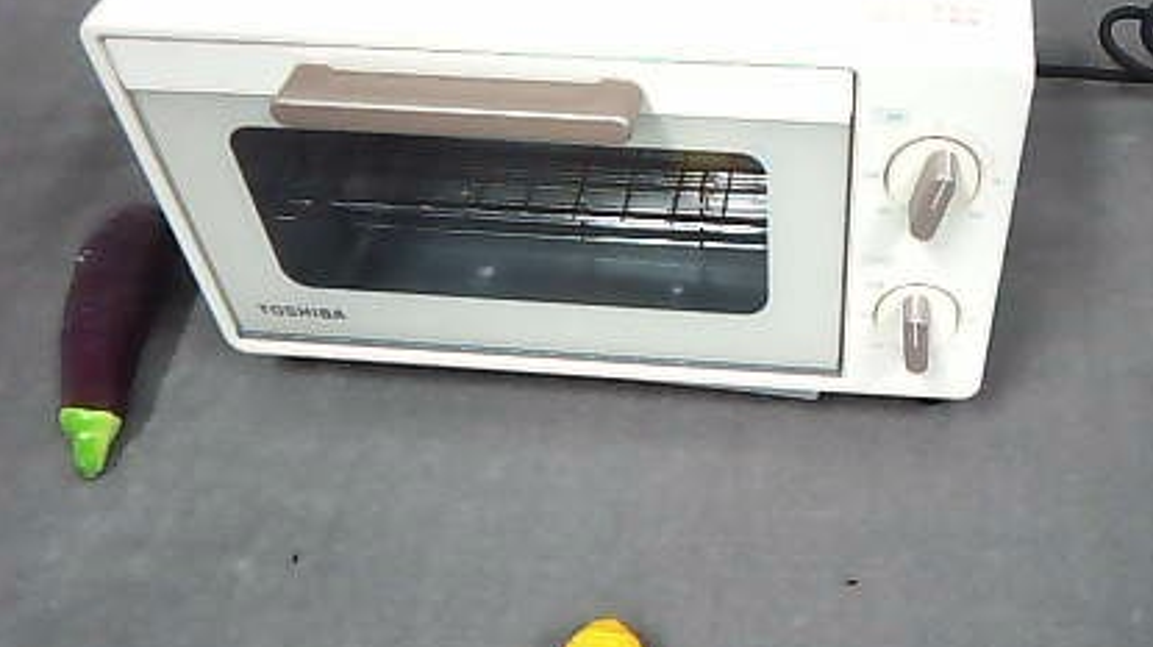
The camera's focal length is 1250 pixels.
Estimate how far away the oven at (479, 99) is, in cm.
48.6
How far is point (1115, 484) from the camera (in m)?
0.585
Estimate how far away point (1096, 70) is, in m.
0.778
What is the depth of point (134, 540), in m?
0.564
